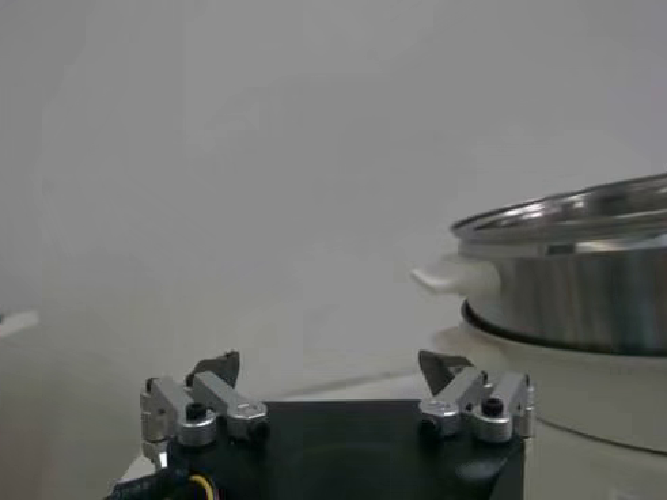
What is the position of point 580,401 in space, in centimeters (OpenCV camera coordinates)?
(14.3, 8.8, 26.5)

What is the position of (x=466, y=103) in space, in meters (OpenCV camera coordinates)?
(0.182, -0.201, 0.626)

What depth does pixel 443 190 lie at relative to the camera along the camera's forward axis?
63.9 cm

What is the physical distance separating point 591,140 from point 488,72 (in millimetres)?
169

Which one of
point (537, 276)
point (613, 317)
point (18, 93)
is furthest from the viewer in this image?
point (18, 93)

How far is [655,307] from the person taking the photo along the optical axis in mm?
229

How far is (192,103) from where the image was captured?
0.637m

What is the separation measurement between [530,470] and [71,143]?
701 mm

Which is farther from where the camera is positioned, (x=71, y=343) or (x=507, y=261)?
(x=71, y=343)

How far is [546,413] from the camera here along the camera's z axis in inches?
11.28

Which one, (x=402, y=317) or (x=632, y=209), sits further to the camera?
(x=402, y=317)

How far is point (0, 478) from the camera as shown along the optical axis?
0.703 metres

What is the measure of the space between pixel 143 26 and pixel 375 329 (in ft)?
1.818

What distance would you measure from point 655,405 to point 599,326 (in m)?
0.046

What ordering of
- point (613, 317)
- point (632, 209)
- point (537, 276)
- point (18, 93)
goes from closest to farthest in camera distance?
point (613, 317) < point (537, 276) < point (632, 209) < point (18, 93)

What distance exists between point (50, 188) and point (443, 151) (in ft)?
1.924

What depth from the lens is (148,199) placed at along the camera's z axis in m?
0.652

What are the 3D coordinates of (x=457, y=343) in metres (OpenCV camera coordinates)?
(0.093, 0.071, 0.344)

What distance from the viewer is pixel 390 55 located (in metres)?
0.622

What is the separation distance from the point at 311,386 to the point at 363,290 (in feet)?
0.544

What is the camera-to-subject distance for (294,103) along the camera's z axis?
2.078 ft

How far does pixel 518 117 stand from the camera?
62.7 centimetres

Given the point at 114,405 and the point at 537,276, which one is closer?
the point at 537,276
